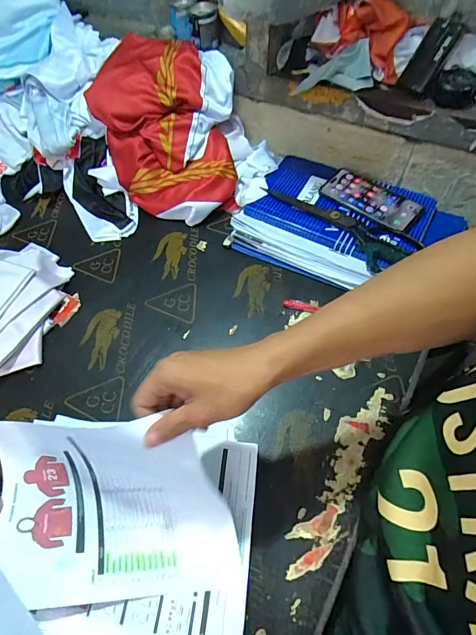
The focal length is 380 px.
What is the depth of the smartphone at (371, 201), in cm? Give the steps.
Opposite edges: (328, 179), (414, 221)
Physical span parallel to the image plane ≈ 16.9 cm
Apparent span = √((414 − 328)² + (221 − 179)²) = 96 px
Distance from the camera = focal length × physical span ÷ apparent span = 380 × 16.9 ÷ 96 = 66.9 cm
